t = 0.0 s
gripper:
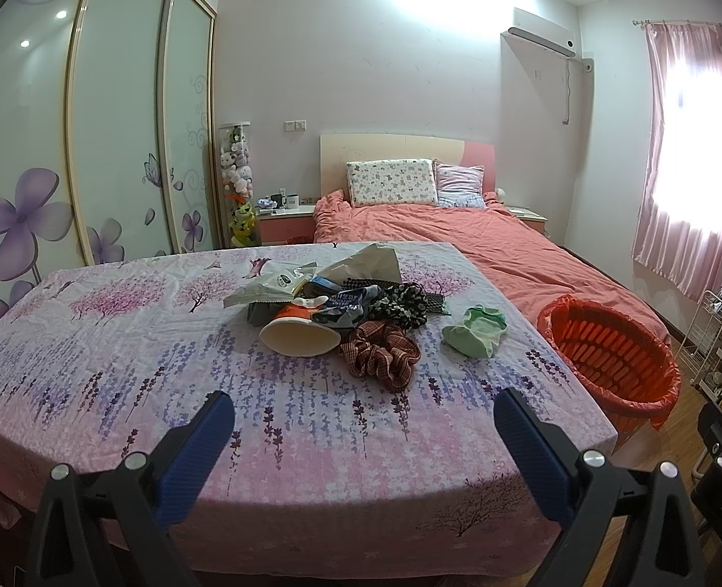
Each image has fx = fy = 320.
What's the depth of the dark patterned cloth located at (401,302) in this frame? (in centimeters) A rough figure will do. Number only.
38
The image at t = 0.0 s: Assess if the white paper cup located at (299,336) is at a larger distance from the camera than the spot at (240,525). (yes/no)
yes
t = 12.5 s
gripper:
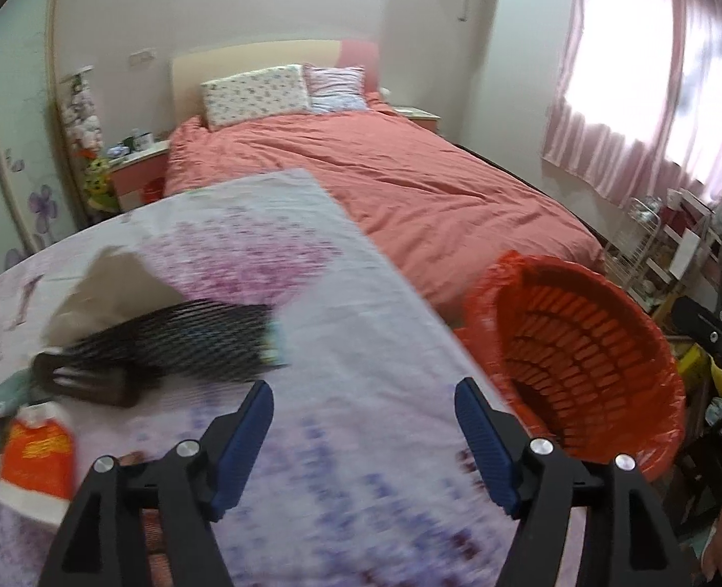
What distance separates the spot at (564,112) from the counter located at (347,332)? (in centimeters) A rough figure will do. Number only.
261
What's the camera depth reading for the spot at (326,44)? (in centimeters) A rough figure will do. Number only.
170
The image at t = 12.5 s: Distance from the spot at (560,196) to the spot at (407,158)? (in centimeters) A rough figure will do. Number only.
168
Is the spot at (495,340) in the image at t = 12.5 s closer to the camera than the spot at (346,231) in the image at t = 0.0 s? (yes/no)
yes
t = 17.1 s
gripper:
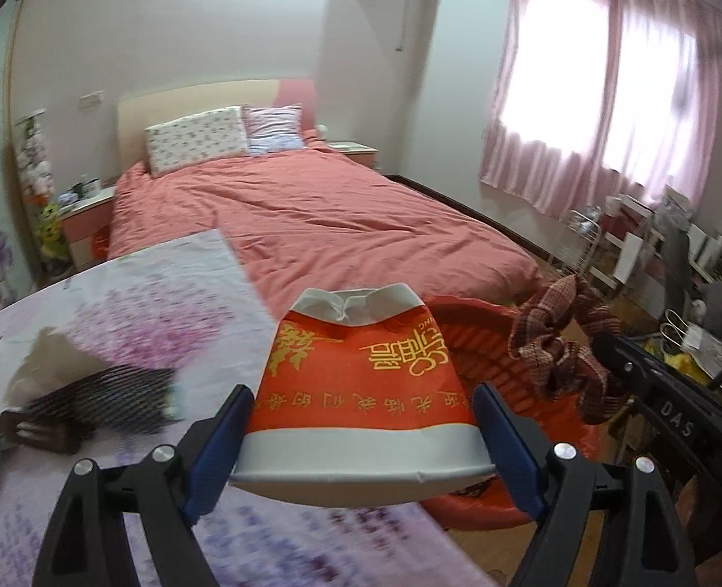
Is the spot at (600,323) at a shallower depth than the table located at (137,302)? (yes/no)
yes
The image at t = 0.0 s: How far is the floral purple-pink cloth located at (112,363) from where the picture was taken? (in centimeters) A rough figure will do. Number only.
31
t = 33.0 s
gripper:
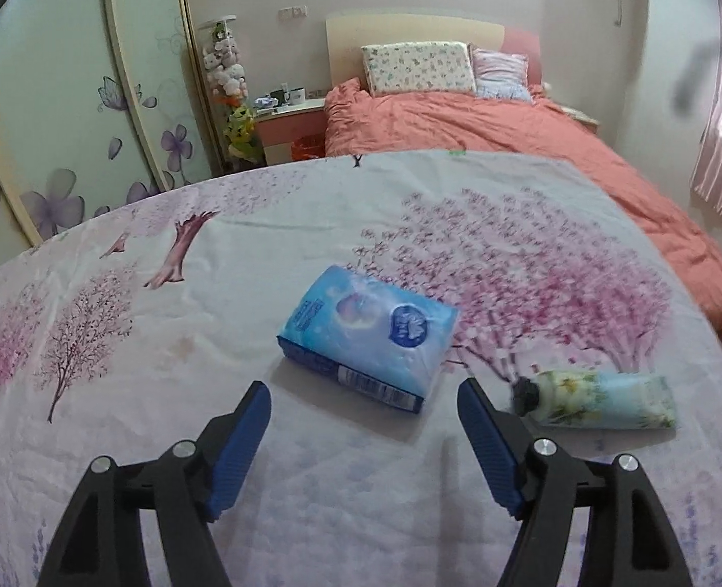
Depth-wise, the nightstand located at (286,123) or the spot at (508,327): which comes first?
spot at (508,327)
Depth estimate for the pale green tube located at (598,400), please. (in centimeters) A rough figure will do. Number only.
10
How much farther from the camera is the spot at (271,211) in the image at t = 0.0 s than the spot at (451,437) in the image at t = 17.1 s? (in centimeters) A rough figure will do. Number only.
208
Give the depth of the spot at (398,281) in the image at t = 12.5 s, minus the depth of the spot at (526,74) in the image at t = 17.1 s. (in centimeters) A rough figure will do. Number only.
-143
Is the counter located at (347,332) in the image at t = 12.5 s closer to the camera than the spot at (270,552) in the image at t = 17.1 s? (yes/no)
no
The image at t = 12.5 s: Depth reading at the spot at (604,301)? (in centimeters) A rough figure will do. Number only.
31
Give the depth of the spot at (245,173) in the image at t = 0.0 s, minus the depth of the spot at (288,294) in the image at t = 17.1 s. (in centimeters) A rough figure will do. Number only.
140
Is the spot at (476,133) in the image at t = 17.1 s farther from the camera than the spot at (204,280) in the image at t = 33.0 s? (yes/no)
yes
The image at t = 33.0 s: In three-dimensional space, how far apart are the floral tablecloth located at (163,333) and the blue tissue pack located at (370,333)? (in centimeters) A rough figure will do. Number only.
13
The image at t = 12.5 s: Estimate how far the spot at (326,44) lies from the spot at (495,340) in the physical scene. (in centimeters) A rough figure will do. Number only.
234
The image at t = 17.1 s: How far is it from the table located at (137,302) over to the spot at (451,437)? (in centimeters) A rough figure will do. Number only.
37
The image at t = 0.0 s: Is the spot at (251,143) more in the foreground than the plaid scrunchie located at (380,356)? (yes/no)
no
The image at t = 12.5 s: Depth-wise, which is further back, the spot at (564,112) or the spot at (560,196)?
spot at (560,196)
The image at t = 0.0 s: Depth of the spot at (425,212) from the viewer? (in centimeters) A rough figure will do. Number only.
209
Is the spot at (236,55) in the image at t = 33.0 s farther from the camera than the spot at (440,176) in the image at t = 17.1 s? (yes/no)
no
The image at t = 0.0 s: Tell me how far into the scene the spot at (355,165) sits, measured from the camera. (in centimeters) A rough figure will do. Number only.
220
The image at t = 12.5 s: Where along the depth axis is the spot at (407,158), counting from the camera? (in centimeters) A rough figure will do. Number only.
126
